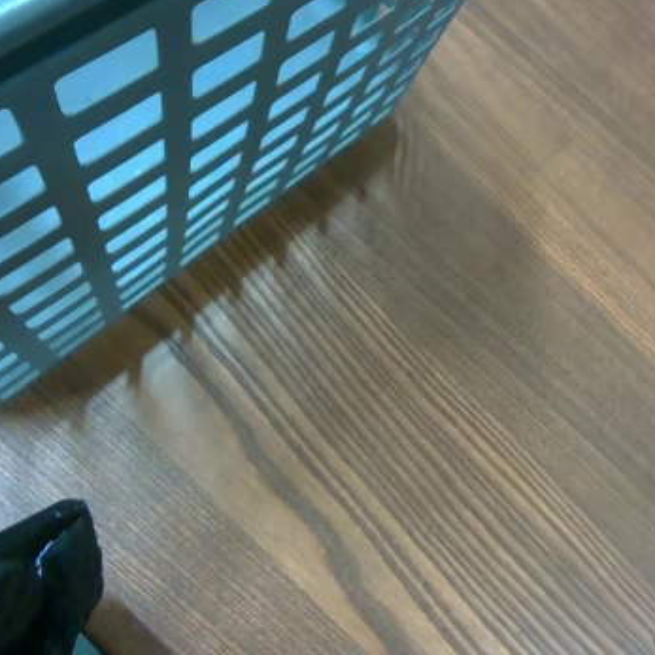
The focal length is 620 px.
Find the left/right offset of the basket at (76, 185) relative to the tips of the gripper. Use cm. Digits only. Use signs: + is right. -8.9
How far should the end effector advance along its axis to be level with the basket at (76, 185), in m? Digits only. 0.098
